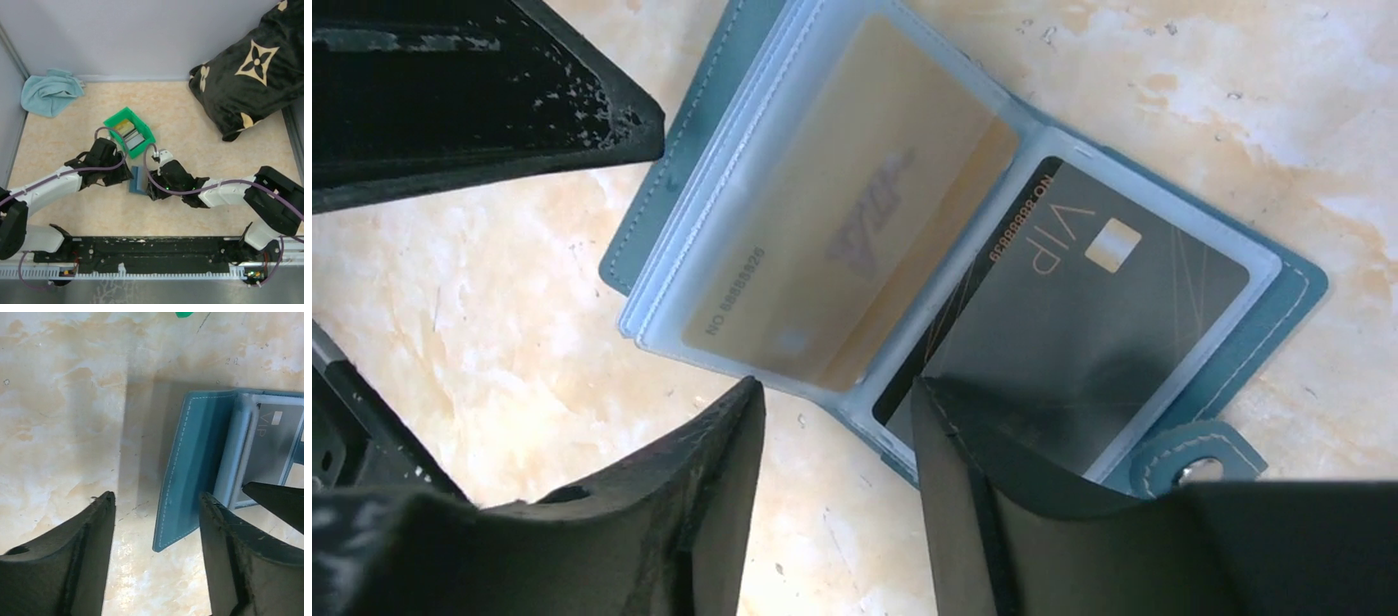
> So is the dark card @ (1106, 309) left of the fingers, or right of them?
Right.
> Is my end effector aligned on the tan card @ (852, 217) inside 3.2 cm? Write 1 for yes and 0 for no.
0
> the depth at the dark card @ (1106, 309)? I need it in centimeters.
13 cm.
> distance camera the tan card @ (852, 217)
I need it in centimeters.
12 cm.
